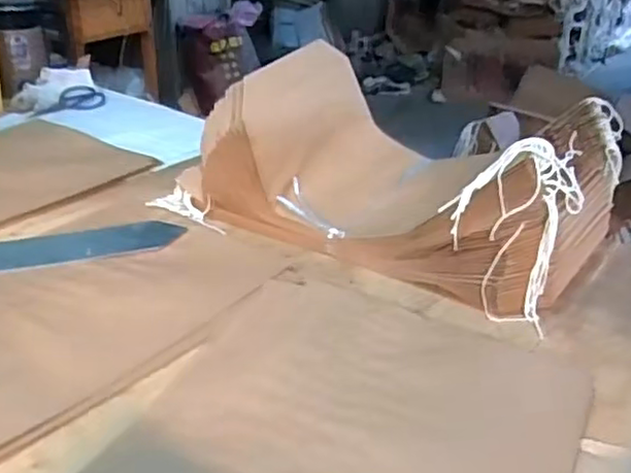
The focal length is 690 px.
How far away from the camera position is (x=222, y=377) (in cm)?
73.4

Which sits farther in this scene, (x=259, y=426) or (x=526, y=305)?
(x=526, y=305)

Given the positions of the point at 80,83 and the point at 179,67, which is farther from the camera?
the point at 179,67

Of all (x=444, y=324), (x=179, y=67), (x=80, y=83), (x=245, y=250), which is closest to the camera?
(x=444, y=324)

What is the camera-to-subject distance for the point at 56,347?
0.798 meters

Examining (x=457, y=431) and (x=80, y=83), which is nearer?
(x=457, y=431)

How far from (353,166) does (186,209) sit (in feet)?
1.023

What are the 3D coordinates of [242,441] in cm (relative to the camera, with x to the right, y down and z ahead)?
(-7.0, 19.7, 66.8)

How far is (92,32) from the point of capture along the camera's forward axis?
240.6 centimetres

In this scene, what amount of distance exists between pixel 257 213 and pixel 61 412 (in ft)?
1.568

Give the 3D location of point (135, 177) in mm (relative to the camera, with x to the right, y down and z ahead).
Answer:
(-337, -110, 1306)

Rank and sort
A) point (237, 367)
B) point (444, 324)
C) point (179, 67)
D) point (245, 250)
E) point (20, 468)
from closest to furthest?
point (20, 468) < point (237, 367) < point (444, 324) < point (245, 250) < point (179, 67)

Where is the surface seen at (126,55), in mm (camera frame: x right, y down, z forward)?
(-747, -717, 2749)

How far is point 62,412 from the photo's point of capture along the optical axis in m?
0.716

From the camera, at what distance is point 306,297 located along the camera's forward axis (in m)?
0.884

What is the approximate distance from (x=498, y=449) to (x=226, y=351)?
1.004ft

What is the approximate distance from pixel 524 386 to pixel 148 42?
7.937 feet

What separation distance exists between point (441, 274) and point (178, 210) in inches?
18.13

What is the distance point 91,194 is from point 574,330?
0.833 metres

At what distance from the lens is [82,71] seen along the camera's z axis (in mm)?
1817

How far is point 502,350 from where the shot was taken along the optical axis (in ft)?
2.720

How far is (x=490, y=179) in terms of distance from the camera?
2.908ft

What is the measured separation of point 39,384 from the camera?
737 millimetres
